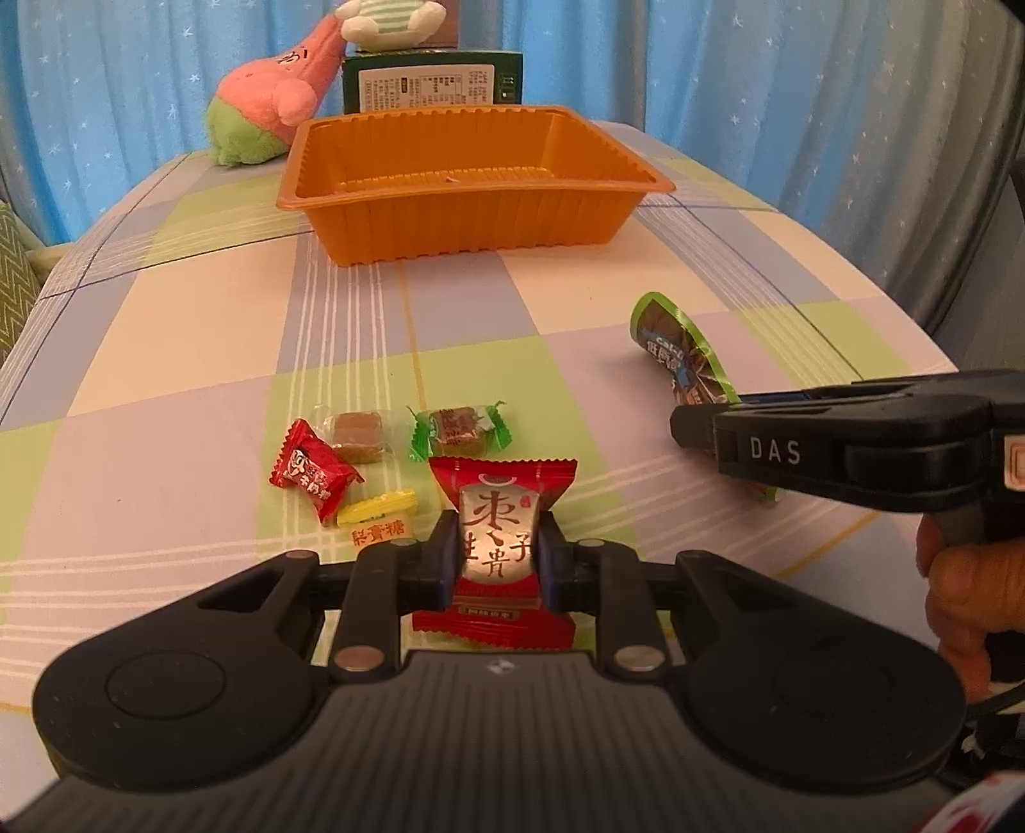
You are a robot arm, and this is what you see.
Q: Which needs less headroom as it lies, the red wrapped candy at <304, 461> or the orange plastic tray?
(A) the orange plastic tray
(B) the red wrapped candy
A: B
